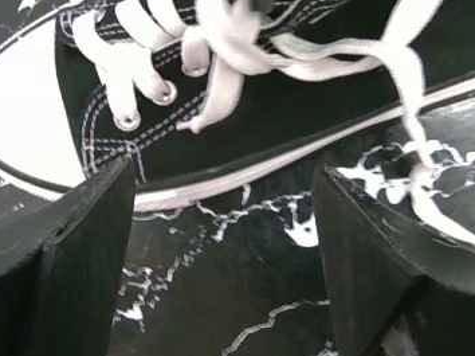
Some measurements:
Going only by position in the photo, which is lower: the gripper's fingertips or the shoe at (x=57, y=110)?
the gripper's fingertips

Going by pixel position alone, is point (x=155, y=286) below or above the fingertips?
below

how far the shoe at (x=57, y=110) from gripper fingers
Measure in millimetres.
82

